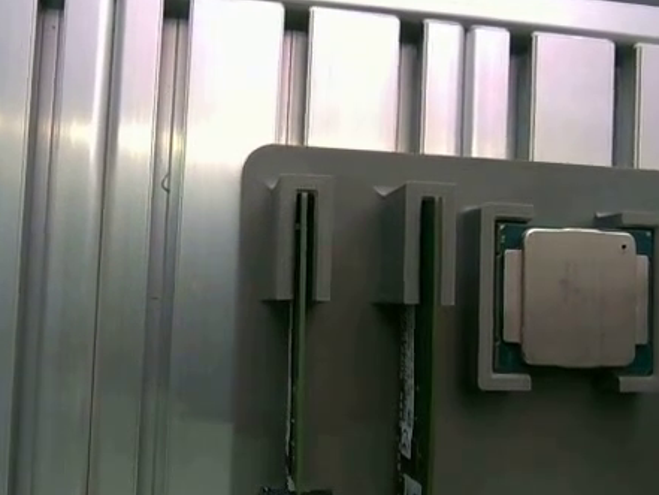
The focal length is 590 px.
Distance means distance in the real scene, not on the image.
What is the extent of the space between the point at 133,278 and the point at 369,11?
121 mm

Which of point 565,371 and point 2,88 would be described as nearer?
point 2,88

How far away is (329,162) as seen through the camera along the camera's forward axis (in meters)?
0.192

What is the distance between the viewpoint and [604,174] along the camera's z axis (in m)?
0.213

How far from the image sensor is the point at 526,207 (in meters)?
0.192

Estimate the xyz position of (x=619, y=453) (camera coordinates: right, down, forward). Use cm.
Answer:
(9.7, 6.9, 20.2)

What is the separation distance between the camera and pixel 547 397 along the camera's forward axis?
0.198 m

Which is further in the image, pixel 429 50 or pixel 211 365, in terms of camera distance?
pixel 429 50

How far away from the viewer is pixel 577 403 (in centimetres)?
20.0

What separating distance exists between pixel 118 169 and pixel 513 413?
0.150 metres

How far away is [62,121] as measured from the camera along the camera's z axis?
0.600ft

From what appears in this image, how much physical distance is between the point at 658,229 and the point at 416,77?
0.094 metres

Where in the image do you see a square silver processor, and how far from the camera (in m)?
(580, 298), 0.190 m

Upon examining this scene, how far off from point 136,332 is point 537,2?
7.10 inches

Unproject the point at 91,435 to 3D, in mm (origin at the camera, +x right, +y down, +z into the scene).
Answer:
(-75, 59, 175)

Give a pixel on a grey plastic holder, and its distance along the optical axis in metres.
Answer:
[540,477], 0.195 metres

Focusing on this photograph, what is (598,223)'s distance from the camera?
0.208 metres

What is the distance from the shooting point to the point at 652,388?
195 mm
